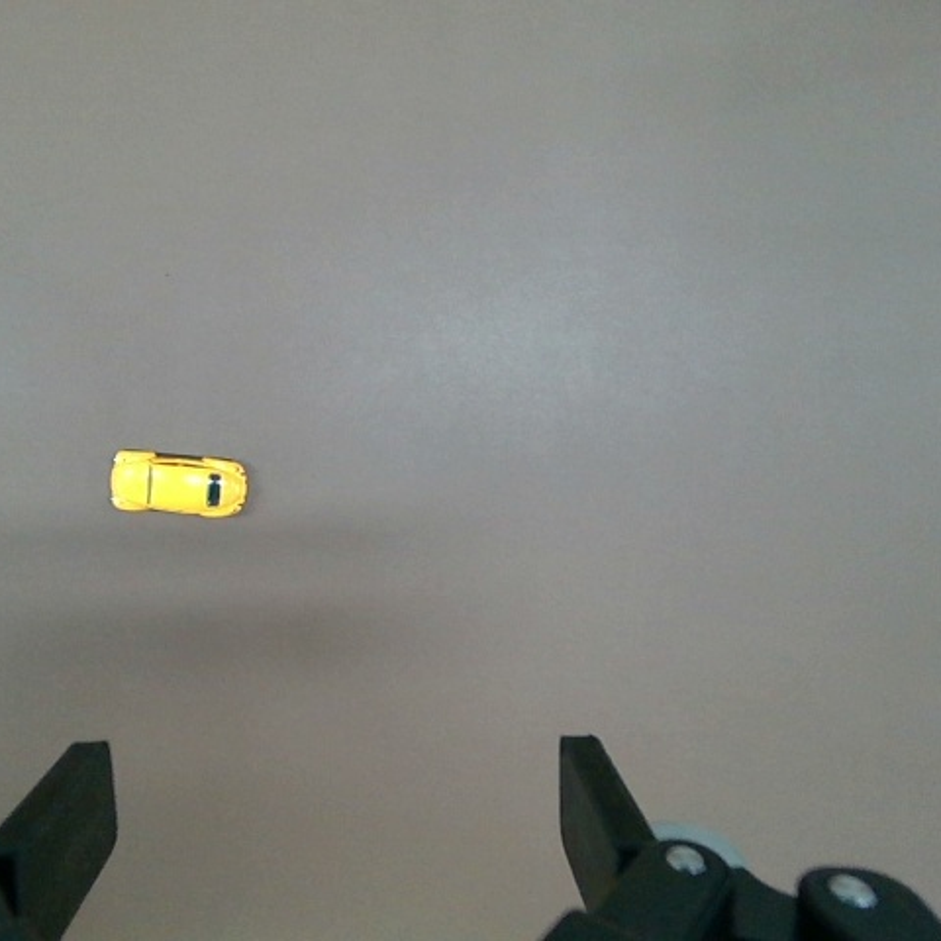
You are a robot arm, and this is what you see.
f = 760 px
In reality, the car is 4.3 cm wide.
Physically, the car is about 10.6 cm in length.
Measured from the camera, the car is 57.5 cm away.
